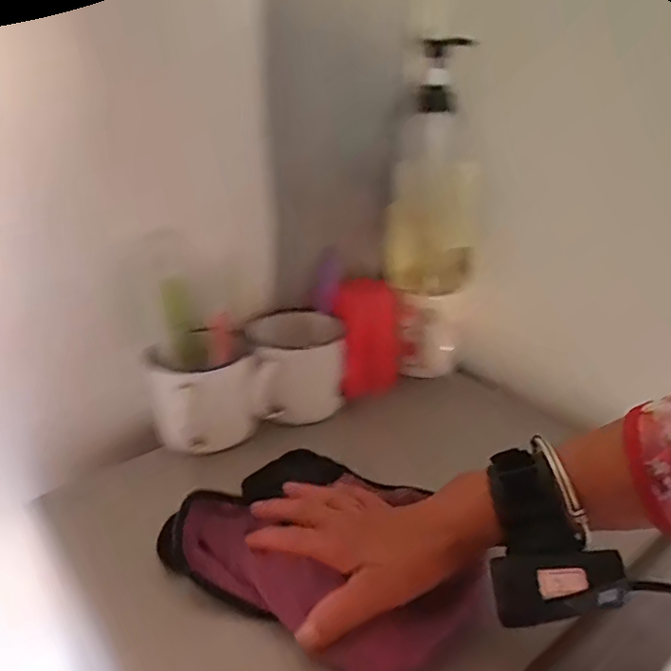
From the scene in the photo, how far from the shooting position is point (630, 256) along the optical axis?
14.69 inches

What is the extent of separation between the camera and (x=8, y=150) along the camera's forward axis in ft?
1.612

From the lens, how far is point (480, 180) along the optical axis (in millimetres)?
547

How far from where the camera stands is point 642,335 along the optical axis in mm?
403

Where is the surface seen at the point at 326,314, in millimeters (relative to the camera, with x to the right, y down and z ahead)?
(-9, -21, 593)

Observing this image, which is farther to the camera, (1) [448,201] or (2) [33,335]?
(1) [448,201]

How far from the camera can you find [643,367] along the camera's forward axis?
0.422 metres

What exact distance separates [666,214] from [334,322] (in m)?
0.313

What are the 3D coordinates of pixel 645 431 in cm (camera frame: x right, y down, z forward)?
(16.8, 5.2, 32.2)

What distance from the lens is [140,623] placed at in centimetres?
37.9

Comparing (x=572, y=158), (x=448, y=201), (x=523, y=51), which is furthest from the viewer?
(x=448, y=201)

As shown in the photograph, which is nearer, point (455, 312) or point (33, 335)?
point (33, 335)

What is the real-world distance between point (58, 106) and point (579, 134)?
1.338ft

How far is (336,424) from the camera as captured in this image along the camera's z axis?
0.583 metres

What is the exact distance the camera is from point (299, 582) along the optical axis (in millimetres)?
374

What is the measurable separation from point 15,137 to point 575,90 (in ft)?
1.428

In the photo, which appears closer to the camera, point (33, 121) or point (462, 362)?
point (33, 121)

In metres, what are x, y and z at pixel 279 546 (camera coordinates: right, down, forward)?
(-0.038, 0.144, 0.405)

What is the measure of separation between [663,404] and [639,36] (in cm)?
20.3

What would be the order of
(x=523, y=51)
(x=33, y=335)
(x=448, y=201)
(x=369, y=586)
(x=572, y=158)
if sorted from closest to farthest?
(x=369, y=586)
(x=572, y=158)
(x=523, y=51)
(x=33, y=335)
(x=448, y=201)

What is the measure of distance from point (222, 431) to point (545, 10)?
0.418m

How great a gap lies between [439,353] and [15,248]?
411mm

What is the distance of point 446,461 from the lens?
70.0 cm
